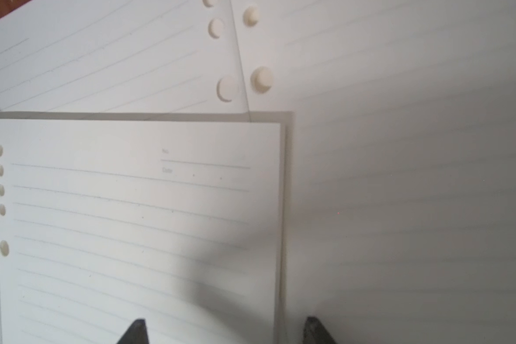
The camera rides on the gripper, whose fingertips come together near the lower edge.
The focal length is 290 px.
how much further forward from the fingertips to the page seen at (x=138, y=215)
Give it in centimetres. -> Approx. 3.3 centimetres
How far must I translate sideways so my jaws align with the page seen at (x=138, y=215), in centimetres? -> Left by 3.8 centimetres
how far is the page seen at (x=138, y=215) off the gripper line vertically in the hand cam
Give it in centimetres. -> Up by 2.2 centimetres
